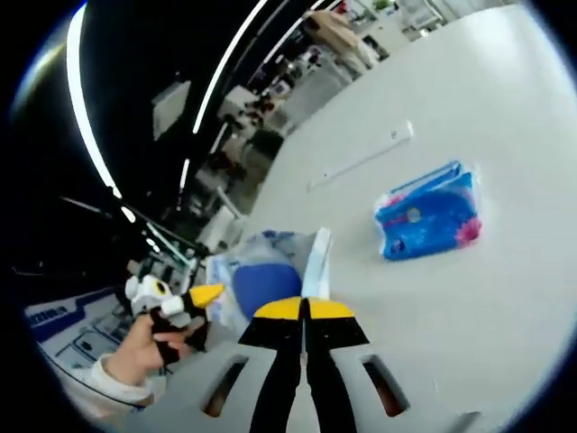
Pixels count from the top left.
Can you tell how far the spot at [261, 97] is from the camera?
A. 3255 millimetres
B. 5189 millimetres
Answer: A
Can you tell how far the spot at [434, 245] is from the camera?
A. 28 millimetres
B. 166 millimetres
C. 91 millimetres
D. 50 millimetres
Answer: B
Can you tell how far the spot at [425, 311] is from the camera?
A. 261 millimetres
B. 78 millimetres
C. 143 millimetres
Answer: C
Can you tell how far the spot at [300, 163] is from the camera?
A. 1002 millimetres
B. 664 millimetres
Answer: B
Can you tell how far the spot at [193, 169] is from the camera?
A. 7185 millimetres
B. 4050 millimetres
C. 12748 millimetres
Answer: B
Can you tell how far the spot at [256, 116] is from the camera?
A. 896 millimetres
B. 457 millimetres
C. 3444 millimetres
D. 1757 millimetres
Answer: C
